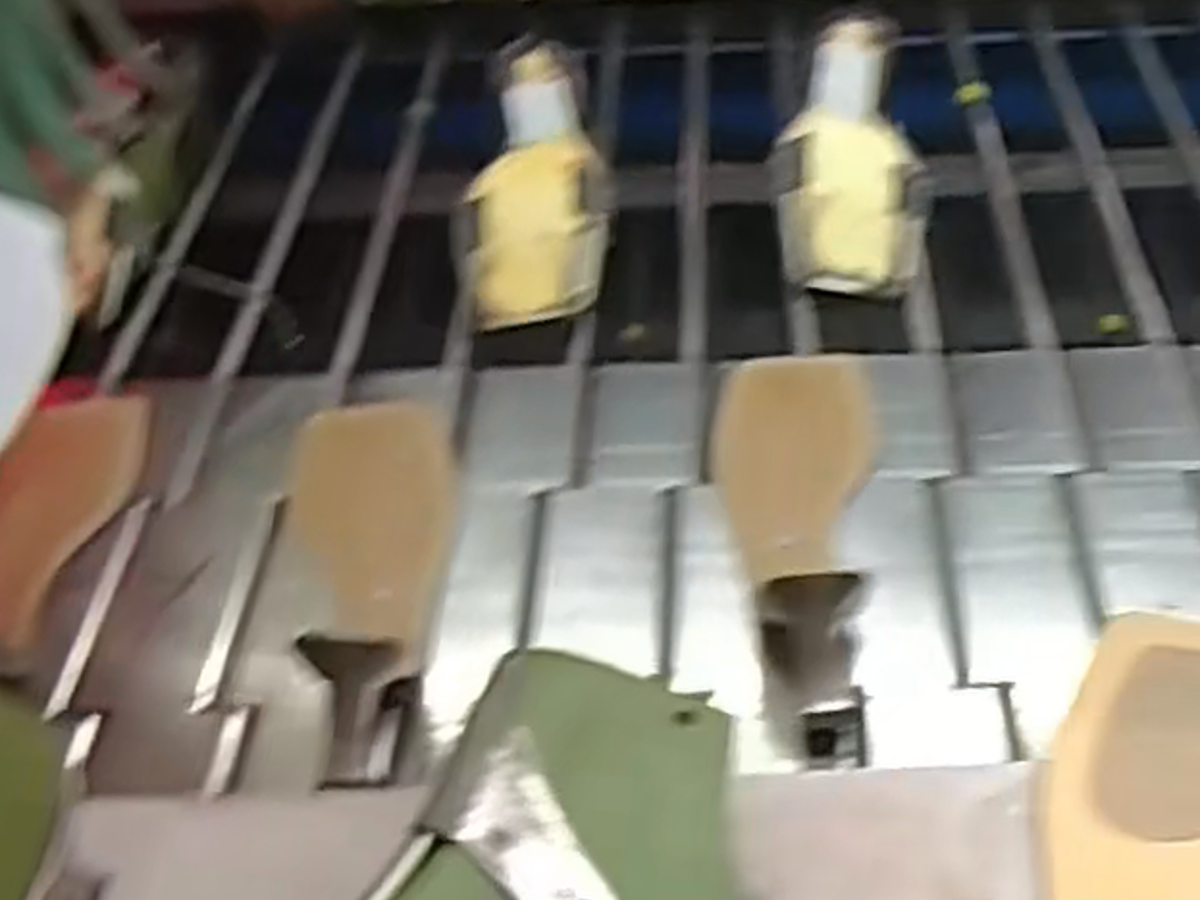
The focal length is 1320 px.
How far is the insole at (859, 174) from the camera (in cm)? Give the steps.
Edge pixels: (838, 17), (875, 299)
True size ≈ 16.7 cm
Size in pixels = √((875 - 838)² + (299 - 17)²) = 284 px
Distance from the camera = focal length × true size / size in pixels = 1320 × 16.7 / 284 = 77.6 cm
